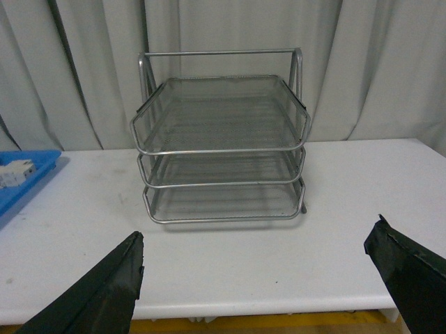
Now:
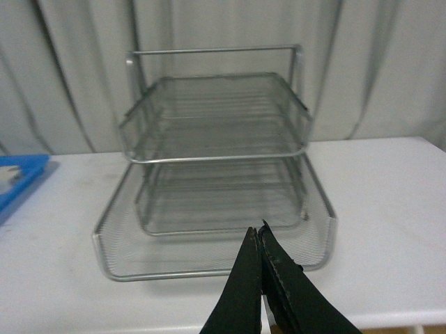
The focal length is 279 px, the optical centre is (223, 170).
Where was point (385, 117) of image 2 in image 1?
[381, 118]
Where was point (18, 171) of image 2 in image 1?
[32, 165]
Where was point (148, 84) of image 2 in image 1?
[156, 84]
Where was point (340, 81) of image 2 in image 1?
[338, 83]
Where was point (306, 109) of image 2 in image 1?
[305, 108]
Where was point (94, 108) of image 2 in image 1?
[104, 106]
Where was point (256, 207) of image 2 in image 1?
[257, 201]
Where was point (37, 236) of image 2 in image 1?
[51, 224]
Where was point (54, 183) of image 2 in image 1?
[65, 176]
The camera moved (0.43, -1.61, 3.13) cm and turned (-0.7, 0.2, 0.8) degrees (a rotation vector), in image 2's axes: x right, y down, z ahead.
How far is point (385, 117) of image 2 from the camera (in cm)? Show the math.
In image 1: (381, 118)
Lens distortion: small
With the camera's turn undone = (381, 118) rotated by (0.7, -0.2, -0.8) degrees = (379, 112)
Disparity in x = 379 - 385 = -6 px, too small to triangulate
Estimated depth ~ 66.9 cm
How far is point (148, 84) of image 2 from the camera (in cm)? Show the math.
In image 1: (156, 84)
Lens distortion: small
With the camera's turn undone = (156, 84) rotated by (0.7, -0.2, -0.8) degrees = (153, 81)
Disparity in x = 153 - 148 = 5 px, too small to triangulate
Estimated depth ~ 62.4 cm
